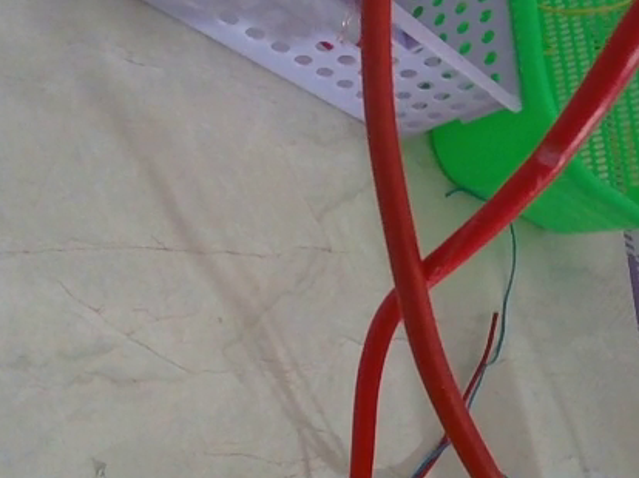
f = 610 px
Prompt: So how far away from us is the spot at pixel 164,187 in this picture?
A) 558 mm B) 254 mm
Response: B

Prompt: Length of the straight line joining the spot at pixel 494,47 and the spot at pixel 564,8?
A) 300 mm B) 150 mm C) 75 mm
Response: A

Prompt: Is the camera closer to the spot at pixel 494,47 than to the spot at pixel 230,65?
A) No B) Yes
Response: A

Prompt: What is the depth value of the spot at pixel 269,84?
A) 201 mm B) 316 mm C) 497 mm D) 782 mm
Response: B

